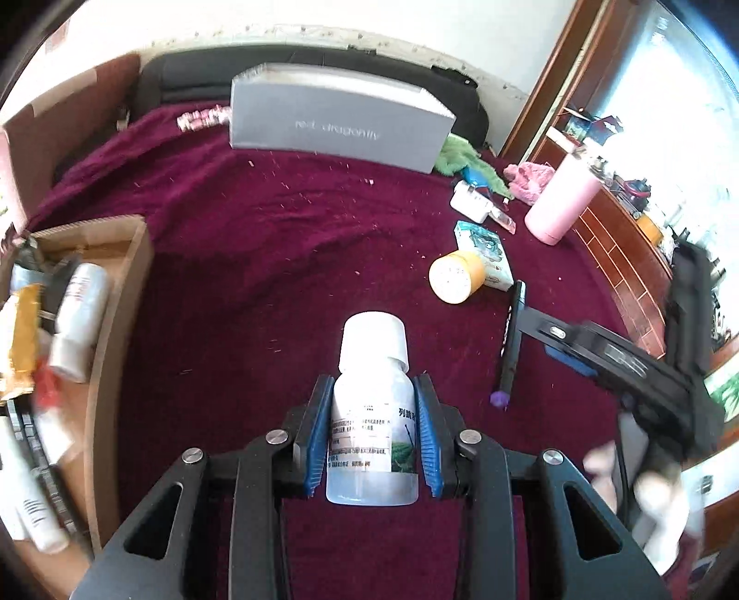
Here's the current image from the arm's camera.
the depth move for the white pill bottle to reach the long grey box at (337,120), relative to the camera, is farther
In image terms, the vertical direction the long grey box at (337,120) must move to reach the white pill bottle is down.
